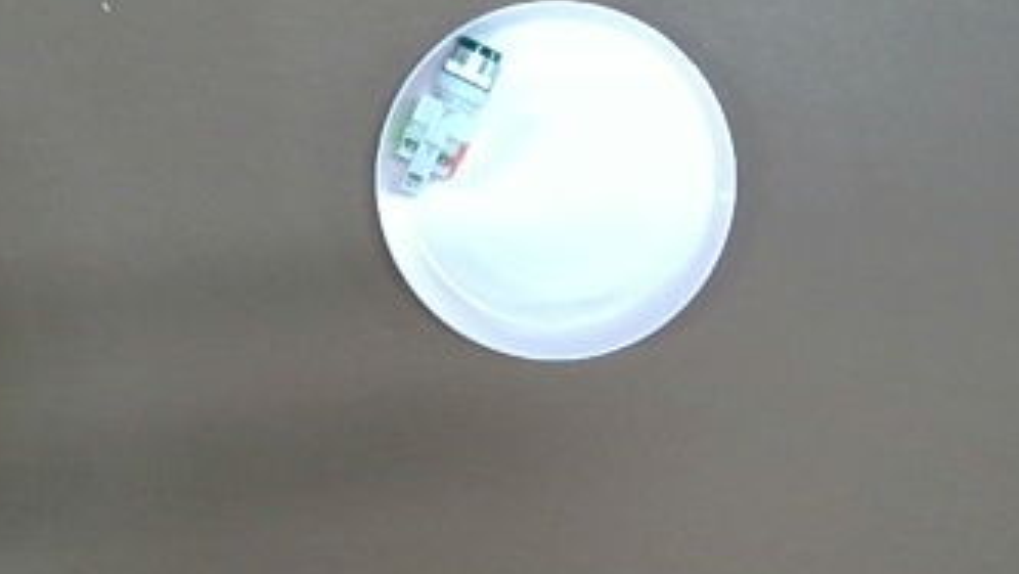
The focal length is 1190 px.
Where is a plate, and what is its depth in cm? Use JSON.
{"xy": [578, 228], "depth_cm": 62.4}
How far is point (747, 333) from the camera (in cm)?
63.3
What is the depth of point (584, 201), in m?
0.622
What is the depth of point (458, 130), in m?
0.589
